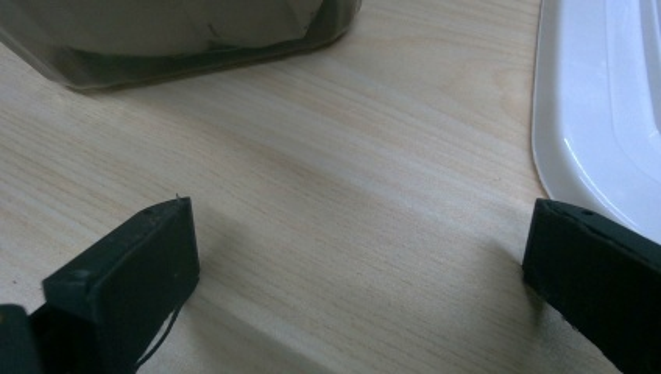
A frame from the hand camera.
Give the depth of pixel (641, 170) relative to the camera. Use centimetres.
I'd estimate 9.6 cm.
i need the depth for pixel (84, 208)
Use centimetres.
Depth: 10.5 cm.
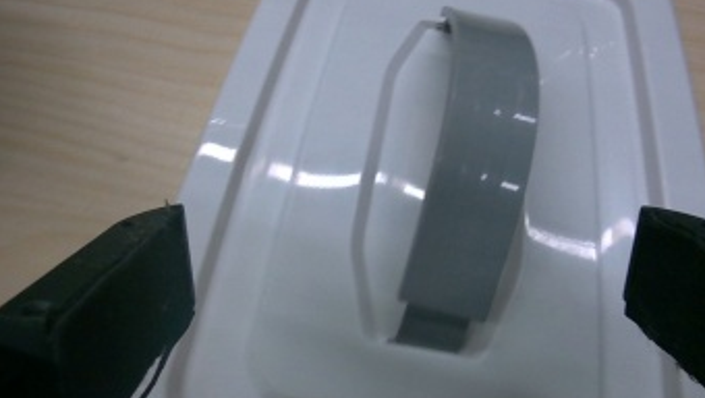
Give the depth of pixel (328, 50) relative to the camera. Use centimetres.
I'd estimate 18.5 cm.
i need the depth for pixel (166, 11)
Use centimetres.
Depth: 20.8 cm.
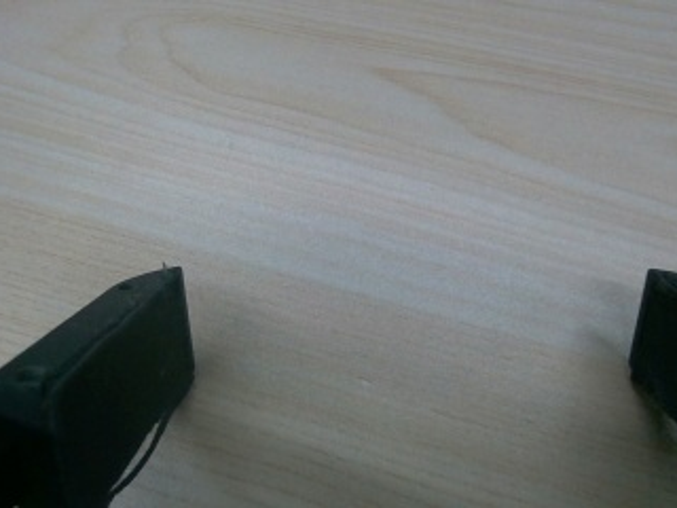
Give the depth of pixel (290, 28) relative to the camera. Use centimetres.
I'd estimate 14.8 cm.
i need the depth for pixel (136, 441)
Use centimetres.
Depth: 6.8 cm.
